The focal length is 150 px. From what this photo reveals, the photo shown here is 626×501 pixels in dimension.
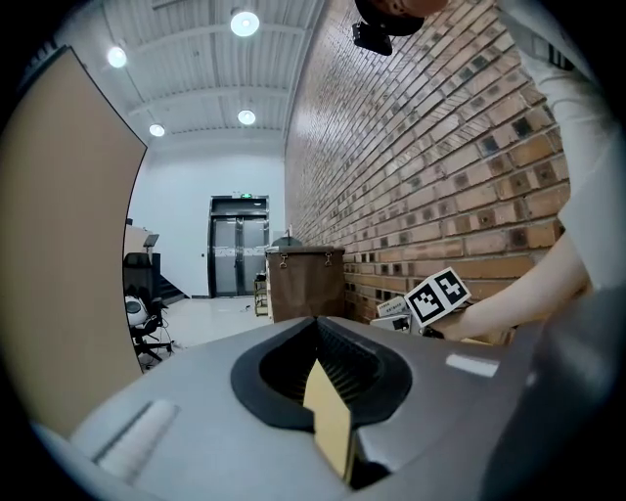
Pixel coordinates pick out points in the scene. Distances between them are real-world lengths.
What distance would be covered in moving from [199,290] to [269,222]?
116.14 inches

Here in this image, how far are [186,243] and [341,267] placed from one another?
16.010ft

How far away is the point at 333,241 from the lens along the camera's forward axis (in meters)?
1.178

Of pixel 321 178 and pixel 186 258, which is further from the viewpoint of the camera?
pixel 186 258

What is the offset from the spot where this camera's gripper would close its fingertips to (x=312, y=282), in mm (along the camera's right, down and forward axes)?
(-20, 108, 598)

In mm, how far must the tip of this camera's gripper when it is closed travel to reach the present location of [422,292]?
199

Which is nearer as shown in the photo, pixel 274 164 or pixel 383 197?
pixel 383 197

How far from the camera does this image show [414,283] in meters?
0.476

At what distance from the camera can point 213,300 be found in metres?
3.426

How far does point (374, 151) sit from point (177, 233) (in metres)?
5.296

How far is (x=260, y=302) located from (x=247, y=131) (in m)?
5.919

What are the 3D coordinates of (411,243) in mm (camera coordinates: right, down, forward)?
(359, -23, 494)

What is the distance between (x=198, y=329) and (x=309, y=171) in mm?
2880

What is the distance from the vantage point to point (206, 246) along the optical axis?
379.6 centimetres

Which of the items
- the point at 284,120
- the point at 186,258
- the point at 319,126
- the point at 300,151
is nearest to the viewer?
the point at 319,126

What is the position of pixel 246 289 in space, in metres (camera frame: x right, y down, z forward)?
(-2.032, 1.195, 4.110)

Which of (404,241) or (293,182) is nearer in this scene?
(404,241)

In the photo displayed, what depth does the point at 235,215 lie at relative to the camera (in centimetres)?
420.4

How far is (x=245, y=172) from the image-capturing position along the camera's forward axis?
14.167 ft

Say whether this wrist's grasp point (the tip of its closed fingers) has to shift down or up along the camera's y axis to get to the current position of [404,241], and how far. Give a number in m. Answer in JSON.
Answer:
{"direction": "up", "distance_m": 0.085}

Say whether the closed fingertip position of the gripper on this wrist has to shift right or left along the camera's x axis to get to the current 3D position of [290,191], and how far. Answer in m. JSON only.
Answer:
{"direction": "left", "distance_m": 0.631}

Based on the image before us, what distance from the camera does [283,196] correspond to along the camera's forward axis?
15.236ft

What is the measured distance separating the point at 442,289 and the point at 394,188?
0.502m

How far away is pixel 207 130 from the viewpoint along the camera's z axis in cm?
392.1

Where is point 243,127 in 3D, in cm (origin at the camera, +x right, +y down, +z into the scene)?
(-271.3, -459.7, 431.7)

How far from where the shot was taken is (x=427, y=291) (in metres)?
0.201

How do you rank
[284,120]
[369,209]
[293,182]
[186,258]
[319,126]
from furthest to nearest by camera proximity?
[284,120] > [186,258] > [293,182] > [319,126] > [369,209]
